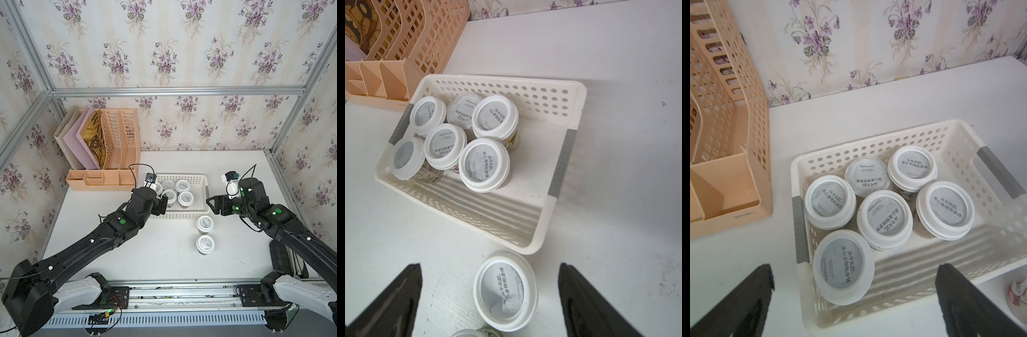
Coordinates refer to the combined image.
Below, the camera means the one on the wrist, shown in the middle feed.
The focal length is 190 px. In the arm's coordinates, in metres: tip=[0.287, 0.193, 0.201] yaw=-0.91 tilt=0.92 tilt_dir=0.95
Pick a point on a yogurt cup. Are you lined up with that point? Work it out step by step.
Yogurt cup: at (504, 289)
Where the gripper would land if it went straight down: (529, 264)
Offset right in the picture ≈ -0.031 m
Offset up in the picture ≈ -0.025 m
Picture right, in the arm's axes = (cos(yaw), sin(yaw)) = (cos(-0.91), sin(-0.91)) = (0.614, -0.790)
Picture up, in the arm's axes = (-sin(yaw), cos(yaw)) = (0.790, 0.614)
Move = offset right × picture right + offset up × picture up = -0.031 × (0.614, -0.790) + (-0.025) × (0.790, 0.614) = (-0.039, 0.009) m
Goal = tip + move = (0.287, 0.193) + (-0.039, 0.009) = (0.248, 0.202) m
Length of the move = √((-0.039)² + 0.009²) = 0.040 m
Lined up (within 0.02 m)? 0.040 ≥ 0.02, so no
